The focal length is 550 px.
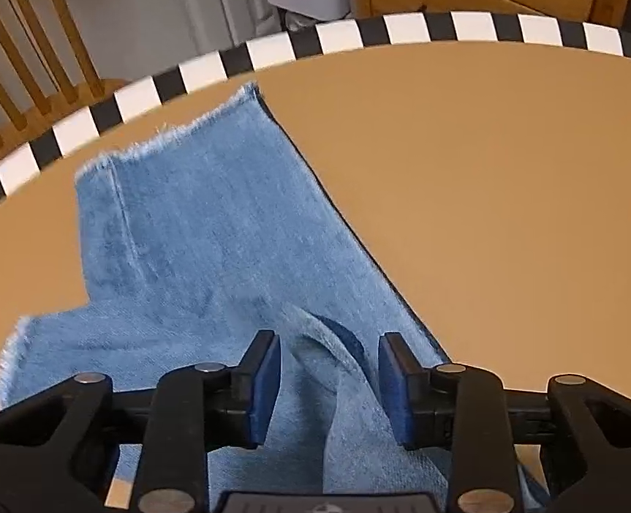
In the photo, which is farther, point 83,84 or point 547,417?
point 83,84

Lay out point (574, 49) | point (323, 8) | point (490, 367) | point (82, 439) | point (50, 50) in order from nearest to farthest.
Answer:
point (82, 439) < point (490, 367) < point (574, 49) < point (50, 50) < point (323, 8)

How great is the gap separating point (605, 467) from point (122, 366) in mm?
200

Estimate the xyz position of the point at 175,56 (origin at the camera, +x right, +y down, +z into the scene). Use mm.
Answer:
(-304, -423, 1102)

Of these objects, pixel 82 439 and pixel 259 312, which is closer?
pixel 82 439

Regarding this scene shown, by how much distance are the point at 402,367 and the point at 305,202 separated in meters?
0.16

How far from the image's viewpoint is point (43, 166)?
30.7 centimetres

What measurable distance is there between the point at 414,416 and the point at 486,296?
5.80 inches

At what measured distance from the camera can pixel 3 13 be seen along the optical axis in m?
0.68

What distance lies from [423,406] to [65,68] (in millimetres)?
880

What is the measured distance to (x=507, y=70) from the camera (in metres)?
0.30

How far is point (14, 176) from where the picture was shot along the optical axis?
1.006 feet

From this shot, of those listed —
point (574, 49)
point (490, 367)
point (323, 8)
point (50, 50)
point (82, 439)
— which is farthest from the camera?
point (323, 8)

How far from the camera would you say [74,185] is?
0.30m

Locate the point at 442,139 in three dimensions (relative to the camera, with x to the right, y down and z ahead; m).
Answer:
(0.067, -0.061, 0.280)

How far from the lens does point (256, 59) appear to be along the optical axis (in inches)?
12.97

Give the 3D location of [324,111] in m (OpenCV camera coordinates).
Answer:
(0.005, -0.080, 0.300)

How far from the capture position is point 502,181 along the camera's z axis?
26.2cm

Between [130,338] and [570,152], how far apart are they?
0.24 metres

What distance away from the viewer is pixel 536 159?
26.7 centimetres

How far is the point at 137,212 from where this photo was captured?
0.27 m

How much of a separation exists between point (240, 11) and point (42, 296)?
1.08 meters

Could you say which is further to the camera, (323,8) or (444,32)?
(323,8)
